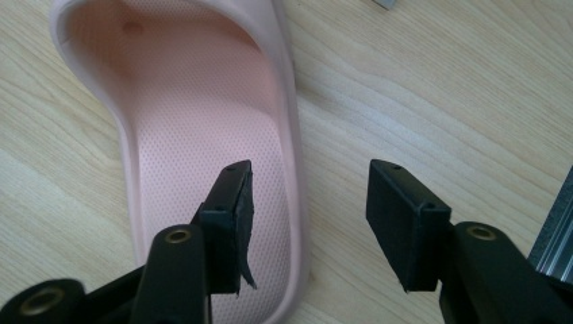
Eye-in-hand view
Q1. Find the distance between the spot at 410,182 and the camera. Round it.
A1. 8 cm.

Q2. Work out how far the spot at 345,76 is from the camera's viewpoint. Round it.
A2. 18 cm.

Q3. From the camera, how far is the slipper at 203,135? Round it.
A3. 15 cm.

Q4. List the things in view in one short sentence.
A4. A pink slipper, black gripper fingers, a small grey object at the top edge and a dark strip with a clear edge at the right are seen over a light wood-grain surface.

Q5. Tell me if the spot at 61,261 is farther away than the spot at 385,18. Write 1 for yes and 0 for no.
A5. 0

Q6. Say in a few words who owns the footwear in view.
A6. Can't tell from the photo.

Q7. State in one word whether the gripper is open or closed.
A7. Open

